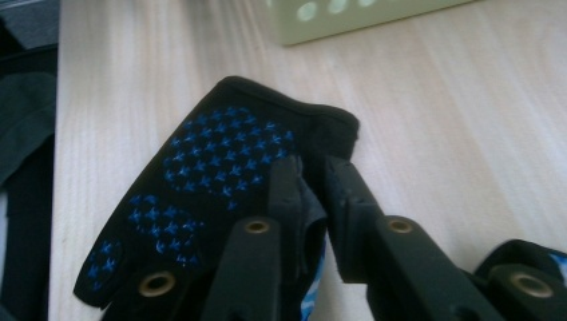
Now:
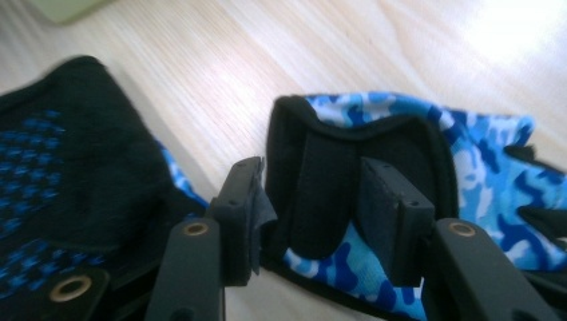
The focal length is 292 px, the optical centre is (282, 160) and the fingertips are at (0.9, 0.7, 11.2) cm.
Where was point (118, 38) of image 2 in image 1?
[330, 76]
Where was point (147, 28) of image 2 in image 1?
[362, 77]
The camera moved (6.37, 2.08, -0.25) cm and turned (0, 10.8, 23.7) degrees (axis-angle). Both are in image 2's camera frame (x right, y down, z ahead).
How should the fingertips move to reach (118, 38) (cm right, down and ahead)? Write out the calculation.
Match in image 1: (330, 76)
Lens distortion: small
With the camera's turn undone = (330, 76) rotated by (0, -10.8, -23.7) degrees = (238, 75)
Shift in x = 238 - 118 = 120 px
Pixels from centre = 238 - 282 = -44 px
Depth = (focal length * move right - pixels from centre * move ahead) / shift = (292 * 6.37 - (-44) * (-0.25)) / 120 = (1860.04 - 11) / 120 = 1849.04 / 120 = 15.4 cm
Right of the camera ≈ -8.8 cm
Down from the camera ≈ -6.5 cm
Offset = (right, down, depth) - fingertips = (-8.8, -6.5, 15.4) - (0.9, 0.7, 11.2) = (-9.7, -7.2, 4.2) cm
Between the fingers? no
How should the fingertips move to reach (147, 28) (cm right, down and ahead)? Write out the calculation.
Match in image 1: (362, 77)
Lens distortion: small
With the camera's turn undone = (362, 77) rotated by (0, -10.8, -23.7) degrees = (268, 65)
Shift in x = 268 - 147 = 121 px
Pixels from centre = 268 - 282 = -14 px
Depth = (focal length * move right - pixels from centre * move ahead) / shift = (292 * 6.37 - (-14) * (-0.25)) / 121 = (1860.04 - 3.5) / 121 = 1856.54 / 121 = 15.3 cm
Right of the camera = (x - centre x) * depth / focal length = (147 - 282) * 15.3 / 292 = -7.1 cm
Down from the camera = (y - centre y) * depth / focal length = (28 - 160) * 15.3 / 292 = -6.9 cm
Offset = (right, down, depth) - fingertips = (-7.1, -6.9, 15.3) - (0.9, 0.7, 11.2) = (-8.0, -7.6, 4.1) cm
Between the fingers? no
